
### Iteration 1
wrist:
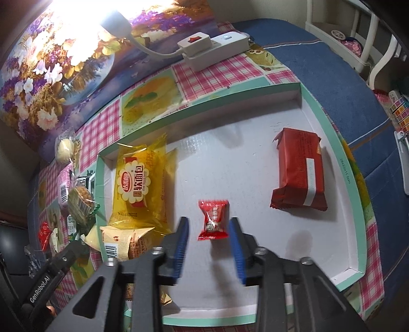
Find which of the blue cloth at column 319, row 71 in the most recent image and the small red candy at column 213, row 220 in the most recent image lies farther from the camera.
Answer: The blue cloth

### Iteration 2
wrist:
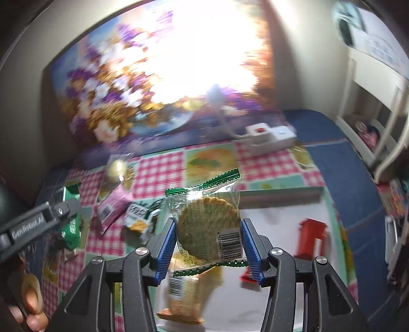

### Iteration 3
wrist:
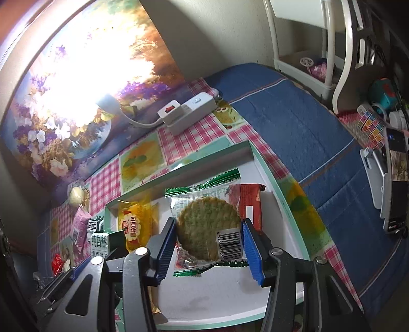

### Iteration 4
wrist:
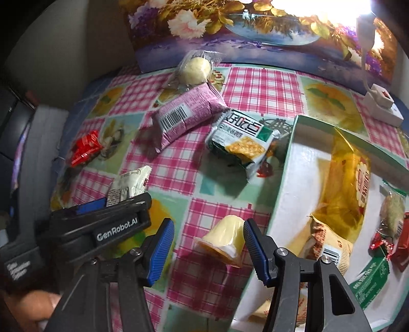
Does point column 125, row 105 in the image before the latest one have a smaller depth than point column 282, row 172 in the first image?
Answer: No
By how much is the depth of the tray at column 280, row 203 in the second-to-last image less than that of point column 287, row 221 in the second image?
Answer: 48 mm
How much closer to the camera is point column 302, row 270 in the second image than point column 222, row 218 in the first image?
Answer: 77 mm
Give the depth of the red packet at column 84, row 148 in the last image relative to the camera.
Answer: ~206 mm
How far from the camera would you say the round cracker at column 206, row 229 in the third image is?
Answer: ~110 mm
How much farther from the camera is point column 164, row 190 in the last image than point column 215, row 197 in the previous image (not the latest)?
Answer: 61 mm
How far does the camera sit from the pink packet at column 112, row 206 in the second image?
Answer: ~274 mm
